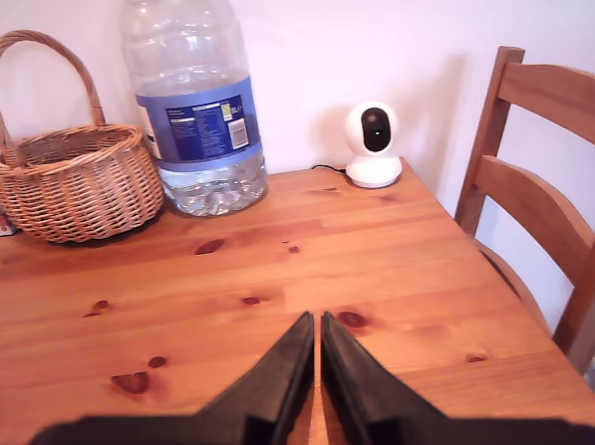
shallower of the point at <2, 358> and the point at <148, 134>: The point at <2, 358>
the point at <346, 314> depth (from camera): 16.8 inches
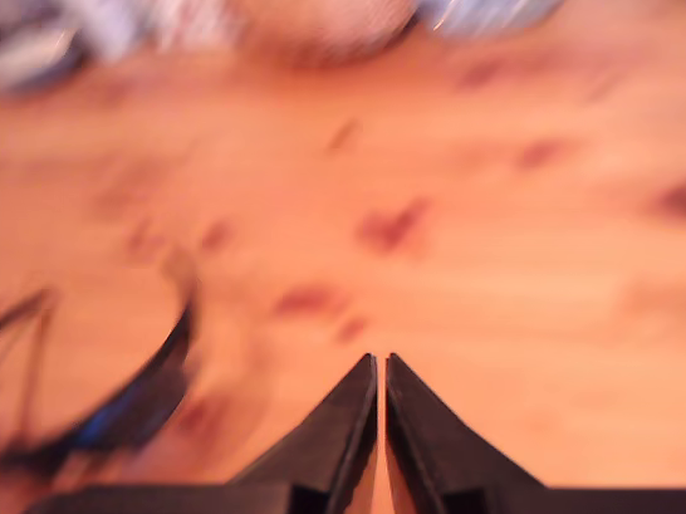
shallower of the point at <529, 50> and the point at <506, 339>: The point at <506, 339>
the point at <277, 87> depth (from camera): 22.8 inches
